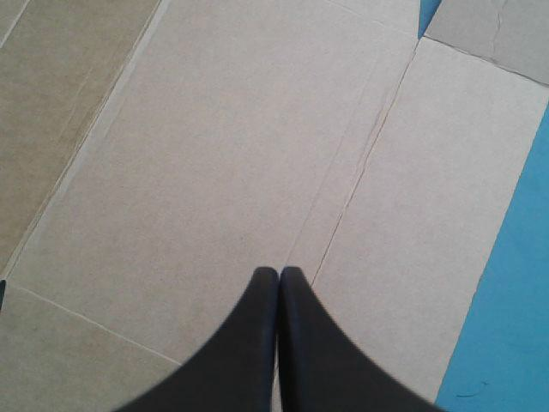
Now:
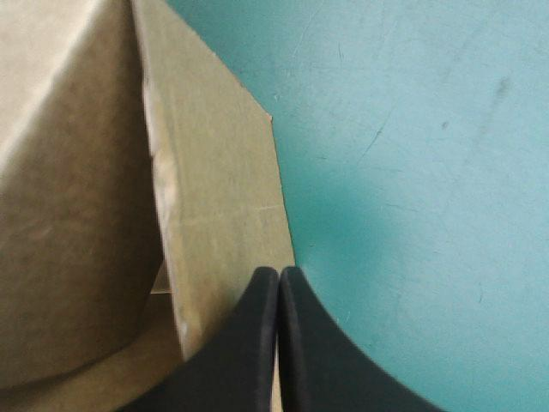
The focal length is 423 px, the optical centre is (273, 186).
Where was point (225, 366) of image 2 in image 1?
on the gripper
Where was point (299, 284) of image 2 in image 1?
on the gripper
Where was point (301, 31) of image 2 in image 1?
out of view
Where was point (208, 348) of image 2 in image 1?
on the gripper
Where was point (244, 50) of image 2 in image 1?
out of view
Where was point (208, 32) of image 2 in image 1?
out of view
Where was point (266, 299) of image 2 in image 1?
on the gripper
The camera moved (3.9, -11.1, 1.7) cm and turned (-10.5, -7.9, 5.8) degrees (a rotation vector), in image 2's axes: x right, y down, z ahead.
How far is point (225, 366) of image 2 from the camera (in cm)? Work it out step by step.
Same point in image 1: it moves with the camera, so can't triangulate
Estimated depth ≈ 7.2 cm
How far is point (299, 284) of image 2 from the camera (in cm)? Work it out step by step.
Same point in image 1: it moves with the camera, so can't triangulate
Estimated depth ≈ 10.5 cm
